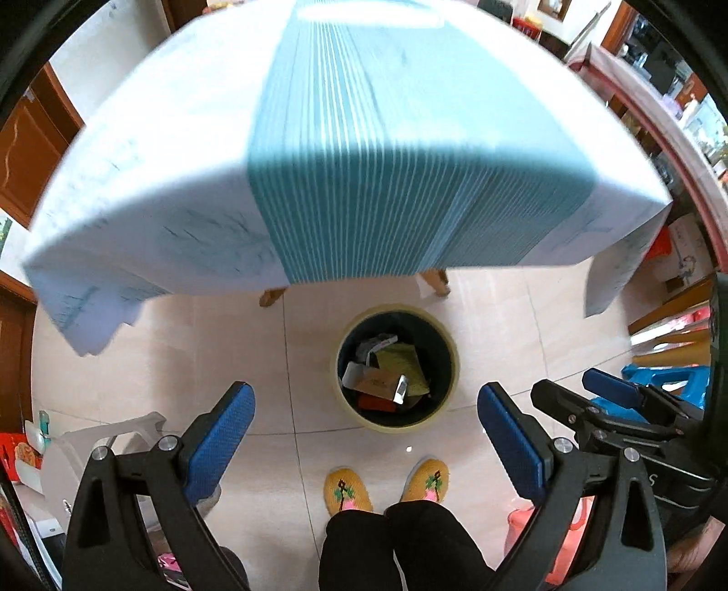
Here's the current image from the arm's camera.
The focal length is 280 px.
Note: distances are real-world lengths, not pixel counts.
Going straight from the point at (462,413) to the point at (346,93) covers 74.8 centimetres.
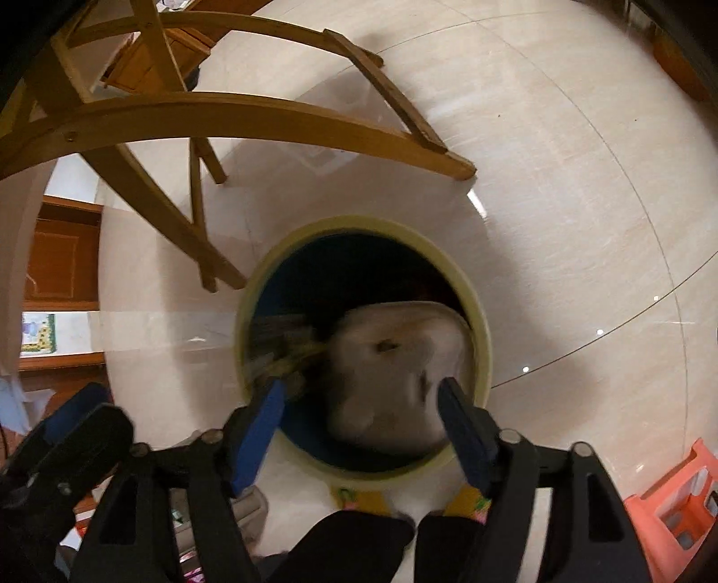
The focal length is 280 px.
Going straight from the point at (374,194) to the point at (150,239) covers 89.4 centimetres.
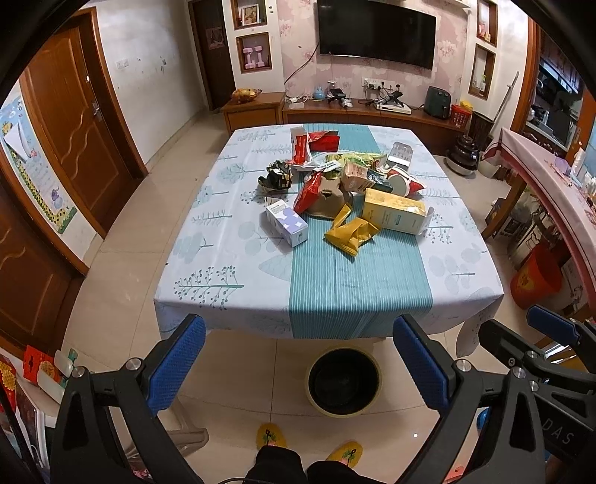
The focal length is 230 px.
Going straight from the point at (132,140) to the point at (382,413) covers 274.9 centimetres.
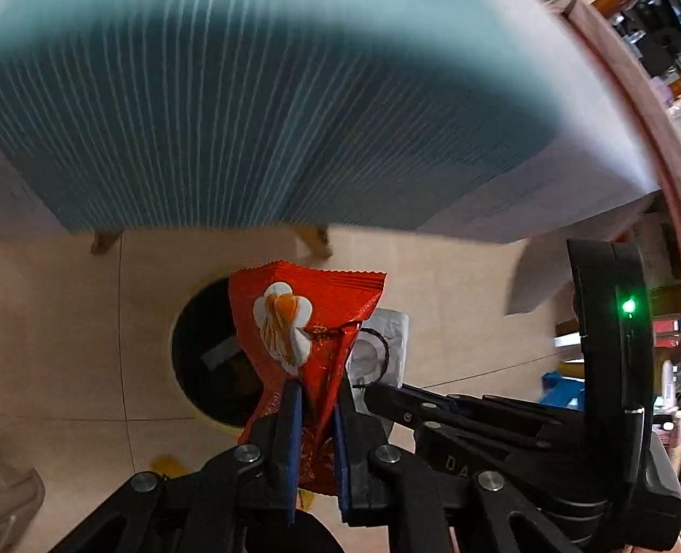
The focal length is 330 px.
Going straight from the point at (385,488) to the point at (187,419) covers 64.6 centimetres.
